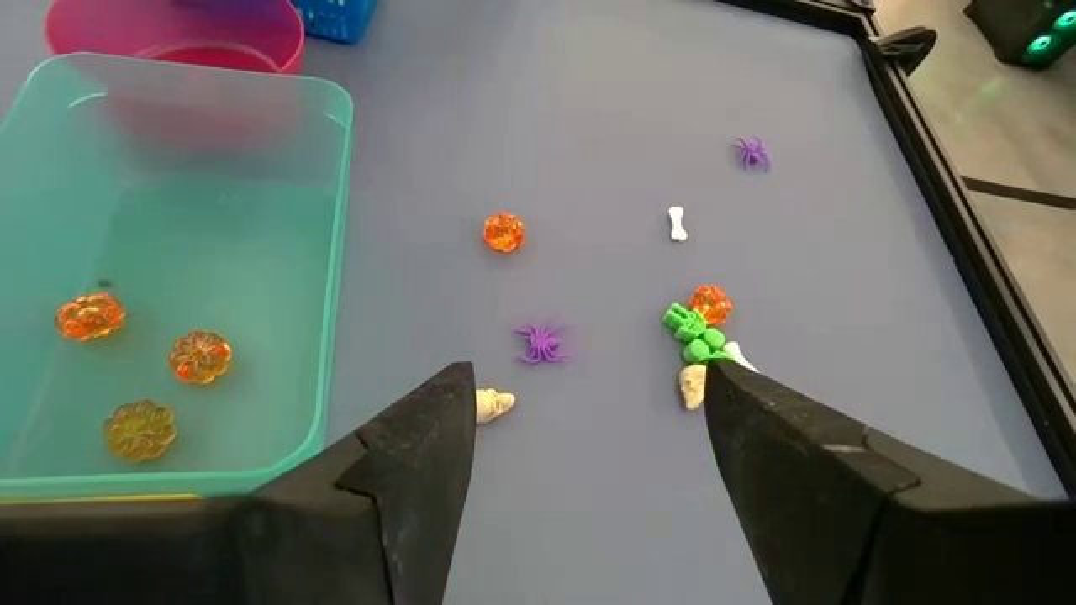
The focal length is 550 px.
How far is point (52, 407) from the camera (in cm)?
22.1
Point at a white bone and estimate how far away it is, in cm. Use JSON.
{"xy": [676, 222], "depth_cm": 34.9}
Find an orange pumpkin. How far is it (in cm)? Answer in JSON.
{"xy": [501, 234], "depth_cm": 31.1}
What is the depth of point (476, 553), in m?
0.23
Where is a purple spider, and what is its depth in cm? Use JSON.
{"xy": [538, 341], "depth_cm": 28.1}
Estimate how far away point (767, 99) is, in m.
0.46
